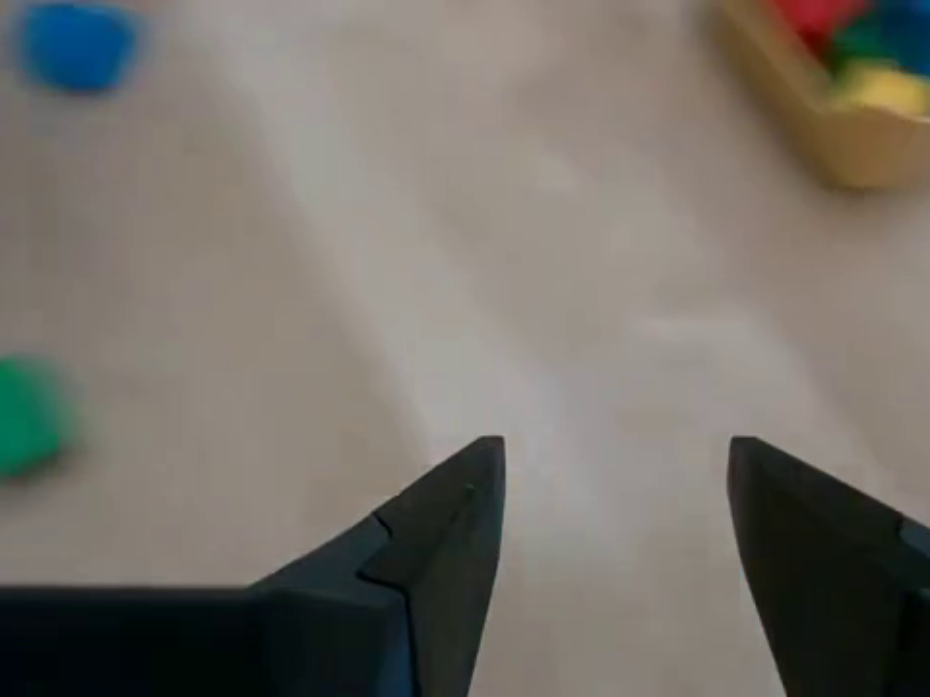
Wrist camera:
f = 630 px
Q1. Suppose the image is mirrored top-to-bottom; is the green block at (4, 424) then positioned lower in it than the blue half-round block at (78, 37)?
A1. No.

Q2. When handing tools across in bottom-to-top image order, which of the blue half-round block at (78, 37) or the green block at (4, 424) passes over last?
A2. The blue half-round block.

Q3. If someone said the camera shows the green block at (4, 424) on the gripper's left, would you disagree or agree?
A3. Agree.

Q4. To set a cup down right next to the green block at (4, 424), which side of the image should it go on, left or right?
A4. Left.

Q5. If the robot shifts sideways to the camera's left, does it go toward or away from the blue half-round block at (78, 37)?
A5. Toward.

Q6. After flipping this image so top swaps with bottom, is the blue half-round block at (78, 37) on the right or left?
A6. Left.

